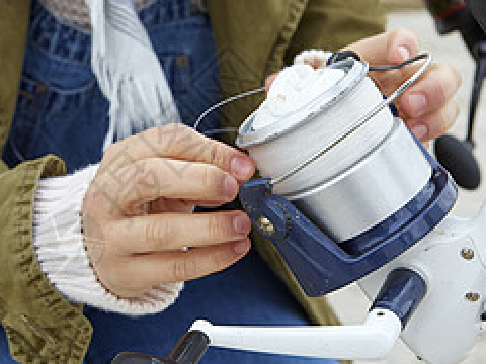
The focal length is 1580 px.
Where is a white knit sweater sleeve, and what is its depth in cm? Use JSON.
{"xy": [73, 253], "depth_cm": 84.4}
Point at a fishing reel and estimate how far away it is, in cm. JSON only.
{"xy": [353, 237], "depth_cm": 73.1}
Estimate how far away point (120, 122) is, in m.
0.97
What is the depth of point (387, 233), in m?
0.72
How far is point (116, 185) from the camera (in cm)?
80.4
